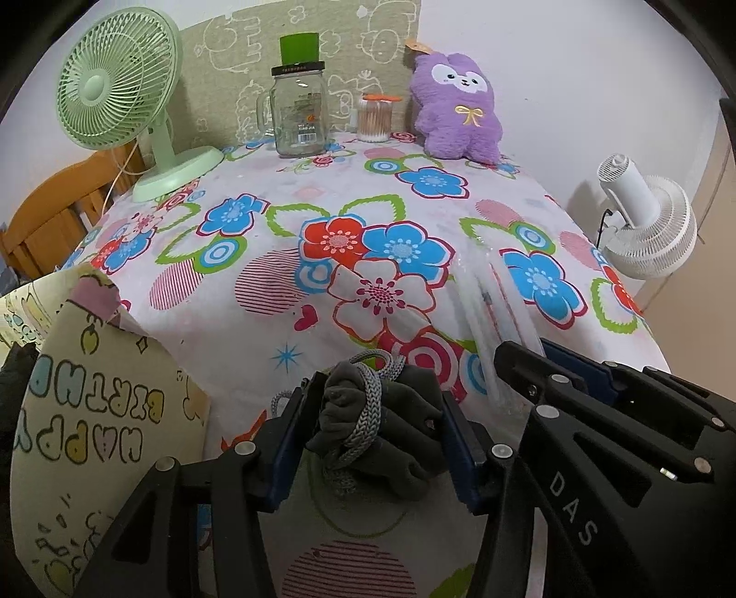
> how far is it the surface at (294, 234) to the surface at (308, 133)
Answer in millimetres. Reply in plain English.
Straight-line distance, the surface at (294, 234) to the surface at (308, 133): 204 mm.
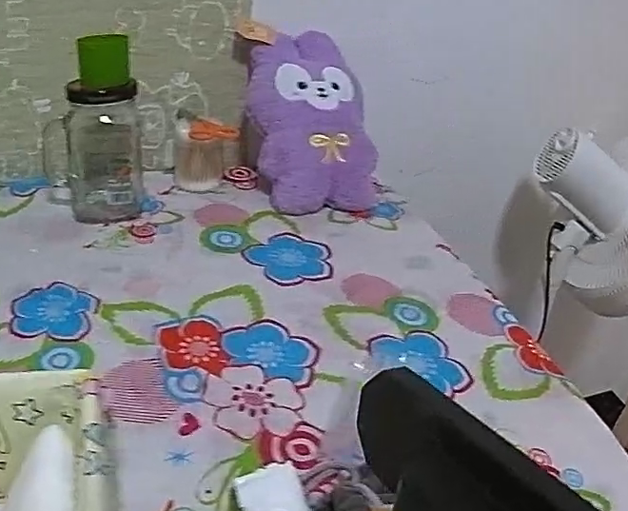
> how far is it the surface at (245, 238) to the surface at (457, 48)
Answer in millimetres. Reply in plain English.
Straight-line distance, the surface at (245, 238) to the surface at (457, 48): 439 mm.
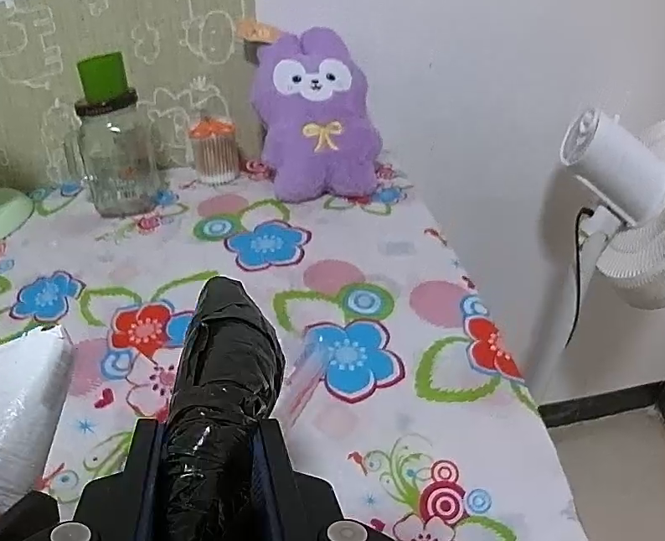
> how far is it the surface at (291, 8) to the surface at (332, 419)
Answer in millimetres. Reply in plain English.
Straight-line distance, the surface at (291, 8) to the surface at (332, 419): 517 mm.
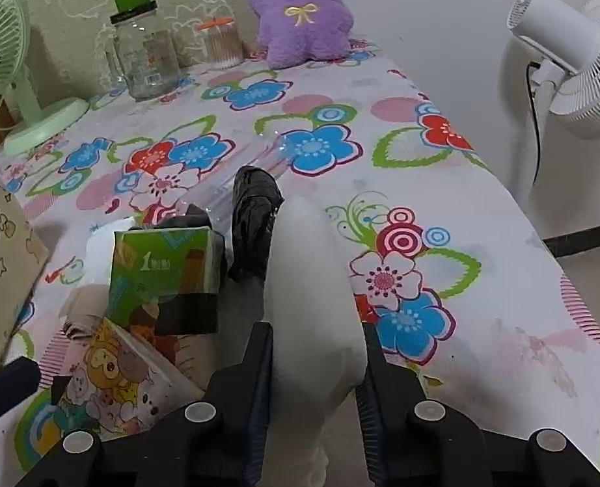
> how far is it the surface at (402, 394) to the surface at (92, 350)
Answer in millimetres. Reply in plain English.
Straight-line distance, the surface at (402, 394) to the surface at (92, 350): 122 mm.
